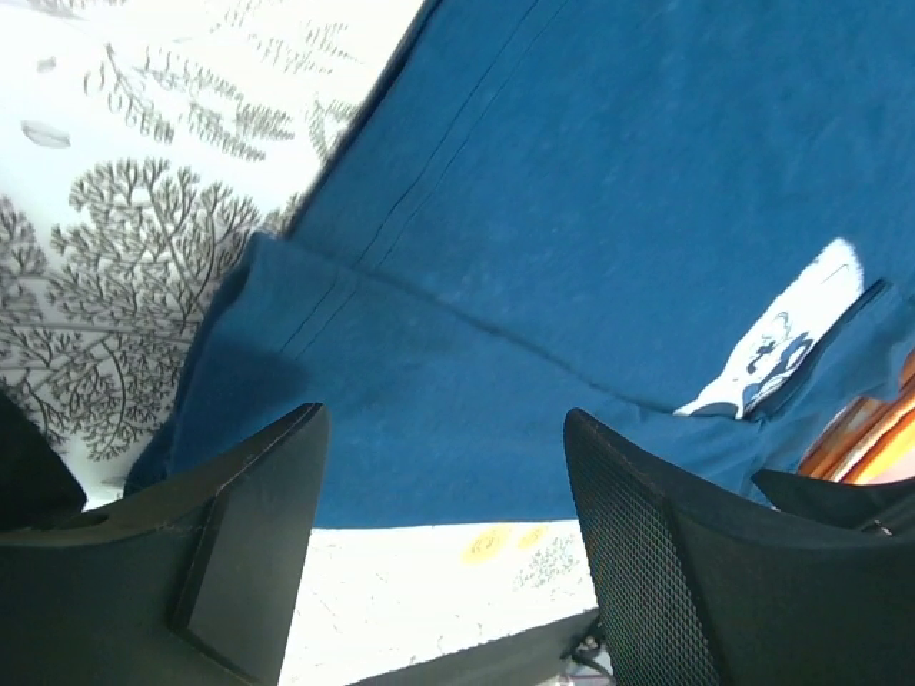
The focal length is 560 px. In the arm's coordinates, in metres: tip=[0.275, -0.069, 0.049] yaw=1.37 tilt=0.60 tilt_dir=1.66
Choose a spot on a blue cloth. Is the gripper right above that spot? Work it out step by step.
Blue cloth: pixel (582, 192)
Spot straight below the gripper: (389, 354)
Error right in the picture ≈ 0.071 m
Error up in the picture ≈ 0.034 m
Picture right, in the arm's axes = (cos(yaw), sin(yaw)) = (cos(1.37), sin(1.37)) = (0.199, 0.980)
Picture up, in the arm's axes = (-sin(yaw), cos(yaw)) = (-0.980, 0.199)
Move = error right · picture right + error up · picture up = 0.071 · (0.199, 0.980) + 0.034 · (-0.980, 0.199) = (-0.019, 0.076) m
Target = tip + move = (0.275, -0.069) + (-0.019, 0.076) = (0.256, 0.007) m
Distance to move = √((-0.019)² + 0.076²) = 0.078 m
Lined up (within 0.02 m)? 0.078 ≥ 0.02, so no
